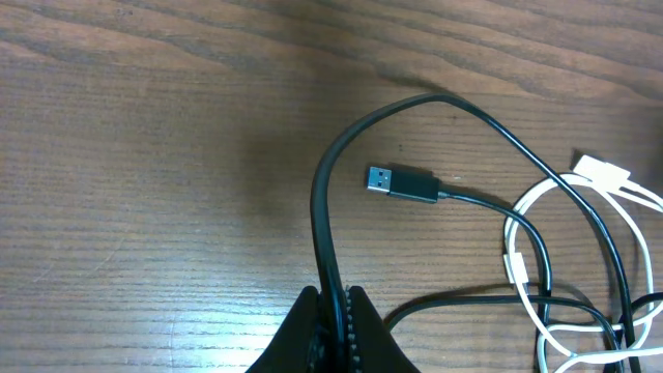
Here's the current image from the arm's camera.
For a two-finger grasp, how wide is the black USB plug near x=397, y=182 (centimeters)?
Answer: Probably around 1.4 centimeters.
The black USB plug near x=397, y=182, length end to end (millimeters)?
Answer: About 42 millimeters, I think.
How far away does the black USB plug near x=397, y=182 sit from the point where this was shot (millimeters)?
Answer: Around 184 millimeters.
